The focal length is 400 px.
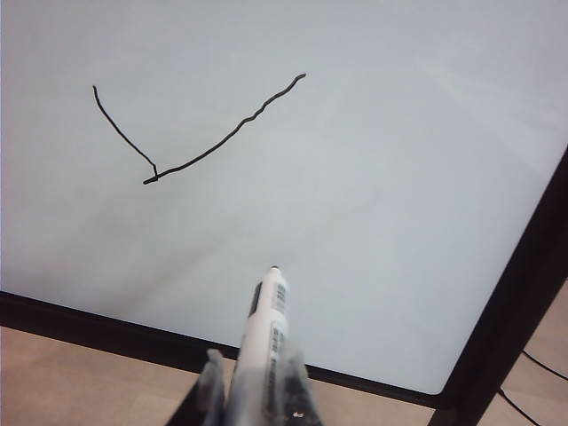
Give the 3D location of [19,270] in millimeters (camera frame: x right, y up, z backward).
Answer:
(-259, -56, -389)

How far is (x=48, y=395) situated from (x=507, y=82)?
1212 mm

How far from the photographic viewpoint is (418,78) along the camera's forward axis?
0.838 ft

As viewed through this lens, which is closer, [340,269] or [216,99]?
[216,99]

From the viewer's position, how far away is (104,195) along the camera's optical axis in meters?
0.33

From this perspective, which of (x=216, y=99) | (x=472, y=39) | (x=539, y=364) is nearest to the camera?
(x=472, y=39)

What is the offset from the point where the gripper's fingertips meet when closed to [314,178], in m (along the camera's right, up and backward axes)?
(0.028, 0.061, -0.201)

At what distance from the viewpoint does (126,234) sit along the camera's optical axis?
0.35m

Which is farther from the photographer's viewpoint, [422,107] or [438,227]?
[438,227]

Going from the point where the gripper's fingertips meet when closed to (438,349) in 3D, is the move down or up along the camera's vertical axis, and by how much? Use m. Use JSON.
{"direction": "down", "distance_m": 0.081}

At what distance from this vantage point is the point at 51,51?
288 millimetres

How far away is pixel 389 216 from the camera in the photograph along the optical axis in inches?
11.84

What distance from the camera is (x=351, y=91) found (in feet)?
0.87

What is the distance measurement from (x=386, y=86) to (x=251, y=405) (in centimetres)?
22.3

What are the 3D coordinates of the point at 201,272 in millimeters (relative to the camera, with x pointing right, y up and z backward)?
(-76, -53, -352)

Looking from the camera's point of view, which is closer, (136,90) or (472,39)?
(472,39)

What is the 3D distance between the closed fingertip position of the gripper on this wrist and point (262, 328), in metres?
0.02

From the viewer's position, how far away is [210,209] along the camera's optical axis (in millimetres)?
323

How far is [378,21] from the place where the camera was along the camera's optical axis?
0.804ft

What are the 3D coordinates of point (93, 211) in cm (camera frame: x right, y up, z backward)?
(-16.5, 0.0, -34.3)

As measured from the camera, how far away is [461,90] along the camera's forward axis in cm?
25.5

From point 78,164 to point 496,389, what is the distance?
15.46 inches

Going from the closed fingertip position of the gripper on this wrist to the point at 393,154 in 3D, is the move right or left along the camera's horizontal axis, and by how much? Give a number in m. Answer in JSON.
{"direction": "right", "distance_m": 0.081}

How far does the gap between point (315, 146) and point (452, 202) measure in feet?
0.34

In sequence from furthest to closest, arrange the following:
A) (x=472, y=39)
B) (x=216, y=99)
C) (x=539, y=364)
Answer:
(x=539, y=364)
(x=216, y=99)
(x=472, y=39)

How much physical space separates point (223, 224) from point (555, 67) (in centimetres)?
24.8

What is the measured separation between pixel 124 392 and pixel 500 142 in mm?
1107
